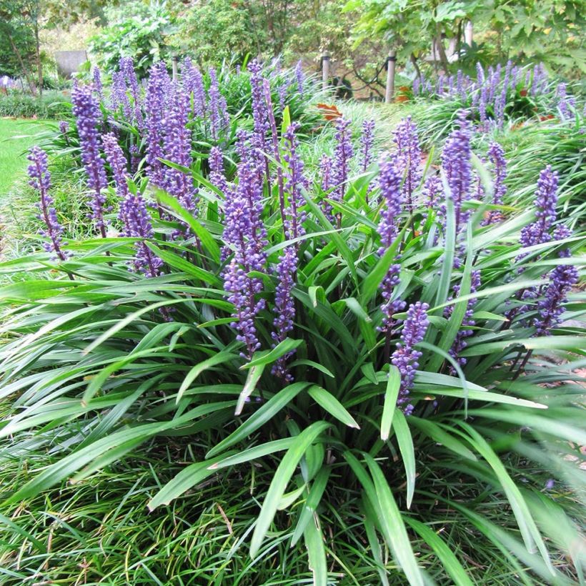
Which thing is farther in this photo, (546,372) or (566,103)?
(566,103)

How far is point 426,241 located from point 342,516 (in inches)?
47.9

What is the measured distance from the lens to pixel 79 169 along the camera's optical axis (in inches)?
209

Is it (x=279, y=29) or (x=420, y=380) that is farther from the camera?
(x=279, y=29)

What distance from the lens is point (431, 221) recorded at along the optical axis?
8.00 ft

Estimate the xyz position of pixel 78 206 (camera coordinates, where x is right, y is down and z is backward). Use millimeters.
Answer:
(-1973, -798, -4816)

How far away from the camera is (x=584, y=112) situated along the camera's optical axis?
206 inches

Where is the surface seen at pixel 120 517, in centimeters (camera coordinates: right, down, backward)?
(-67, 86, -202)

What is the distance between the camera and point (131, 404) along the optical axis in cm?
213

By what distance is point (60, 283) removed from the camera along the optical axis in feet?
7.16

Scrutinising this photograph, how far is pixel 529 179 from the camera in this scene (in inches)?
194

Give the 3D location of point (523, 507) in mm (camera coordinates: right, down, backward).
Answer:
(663, 618, -1508)

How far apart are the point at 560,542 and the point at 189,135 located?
84.8 inches

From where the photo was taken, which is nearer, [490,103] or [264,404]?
[264,404]

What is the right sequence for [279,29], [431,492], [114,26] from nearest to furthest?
[431,492], [114,26], [279,29]

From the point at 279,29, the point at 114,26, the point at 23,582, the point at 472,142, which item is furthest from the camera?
the point at 279,29

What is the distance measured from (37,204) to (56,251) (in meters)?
0.62

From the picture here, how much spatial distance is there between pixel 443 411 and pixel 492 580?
611 millimetres

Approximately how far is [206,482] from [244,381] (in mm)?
422

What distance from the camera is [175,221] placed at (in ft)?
7.89

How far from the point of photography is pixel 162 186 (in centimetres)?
242

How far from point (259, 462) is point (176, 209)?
1058mm

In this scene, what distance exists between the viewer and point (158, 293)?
7.45ft
